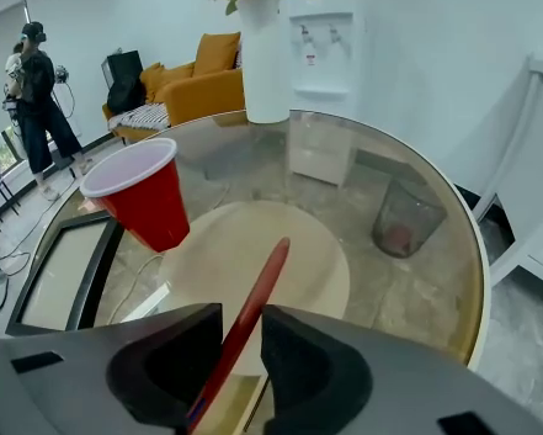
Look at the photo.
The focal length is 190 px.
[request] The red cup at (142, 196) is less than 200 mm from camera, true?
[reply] Yes.
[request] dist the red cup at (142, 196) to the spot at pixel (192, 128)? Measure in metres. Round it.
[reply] 0.38
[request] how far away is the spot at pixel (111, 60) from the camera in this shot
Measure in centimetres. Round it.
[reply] 120
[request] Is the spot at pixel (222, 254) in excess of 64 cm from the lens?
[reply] No.
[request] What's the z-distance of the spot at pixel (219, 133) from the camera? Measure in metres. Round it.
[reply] 0.40
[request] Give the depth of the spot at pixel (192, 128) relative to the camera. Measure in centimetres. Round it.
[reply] 40
